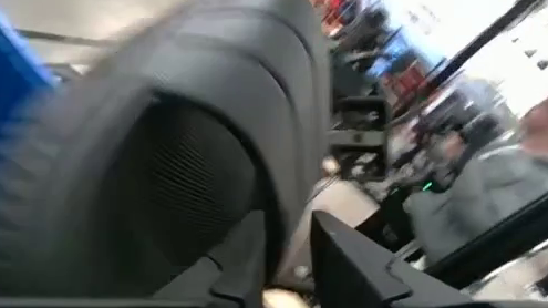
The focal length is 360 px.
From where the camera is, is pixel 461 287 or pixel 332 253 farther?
pixel 461 287

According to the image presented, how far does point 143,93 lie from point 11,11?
2.802 m

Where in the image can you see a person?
(504, 175)

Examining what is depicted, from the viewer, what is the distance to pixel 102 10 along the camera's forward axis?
9.973ft

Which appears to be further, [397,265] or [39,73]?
[39,73]

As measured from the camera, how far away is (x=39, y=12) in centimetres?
241.7

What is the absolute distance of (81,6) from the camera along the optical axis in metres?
2.856

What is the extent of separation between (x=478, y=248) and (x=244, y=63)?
0.468m

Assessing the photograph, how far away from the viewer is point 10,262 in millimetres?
84

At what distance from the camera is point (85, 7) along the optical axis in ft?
9.501

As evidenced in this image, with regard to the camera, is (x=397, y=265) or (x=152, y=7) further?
(x=152, y=7)

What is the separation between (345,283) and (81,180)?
0.072 metres

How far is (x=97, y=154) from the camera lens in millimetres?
97

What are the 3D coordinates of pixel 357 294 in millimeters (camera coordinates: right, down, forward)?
(16, 26, 67)

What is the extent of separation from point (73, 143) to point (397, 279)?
0.282 feet

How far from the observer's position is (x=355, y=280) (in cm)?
6.8

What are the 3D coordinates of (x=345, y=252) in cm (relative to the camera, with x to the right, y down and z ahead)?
(1.5, 2.1, 7.6)

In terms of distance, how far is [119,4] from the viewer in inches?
130.72
